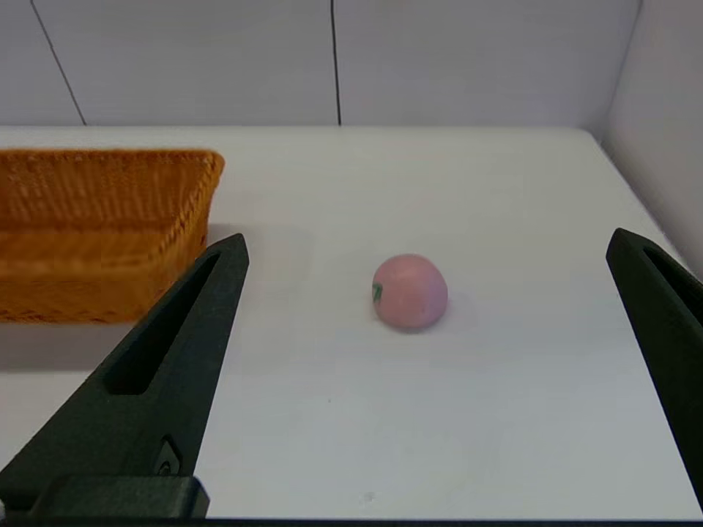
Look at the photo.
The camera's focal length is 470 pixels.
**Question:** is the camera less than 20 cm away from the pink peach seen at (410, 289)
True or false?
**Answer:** false

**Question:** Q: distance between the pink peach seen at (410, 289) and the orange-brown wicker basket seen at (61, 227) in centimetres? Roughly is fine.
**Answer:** Just about 38 cm.

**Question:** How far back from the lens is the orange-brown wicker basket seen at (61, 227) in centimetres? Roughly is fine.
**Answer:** Around 51 cm.

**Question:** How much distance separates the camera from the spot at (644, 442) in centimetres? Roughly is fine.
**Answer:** It's roughly 28 cm from the lens.

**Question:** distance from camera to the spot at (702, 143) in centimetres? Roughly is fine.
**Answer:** The camera is 45 cm from the spot at (702, 143).

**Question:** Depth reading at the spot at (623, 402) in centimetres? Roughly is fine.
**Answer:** 31 cm, roughly.

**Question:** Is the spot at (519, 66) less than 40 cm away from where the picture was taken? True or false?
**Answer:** false

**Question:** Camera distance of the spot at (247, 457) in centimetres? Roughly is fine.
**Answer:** About 30 cm.

